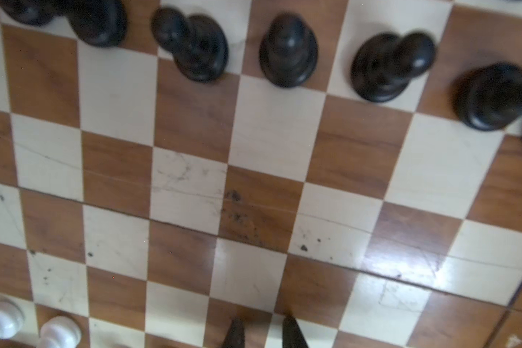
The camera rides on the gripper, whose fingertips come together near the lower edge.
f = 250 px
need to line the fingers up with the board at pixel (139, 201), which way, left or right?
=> My answer: left.
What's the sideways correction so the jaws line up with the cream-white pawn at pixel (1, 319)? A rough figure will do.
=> 111 mm to the left, more or less.
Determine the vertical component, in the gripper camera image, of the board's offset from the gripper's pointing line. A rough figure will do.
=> Shift 46 mm up to line up.
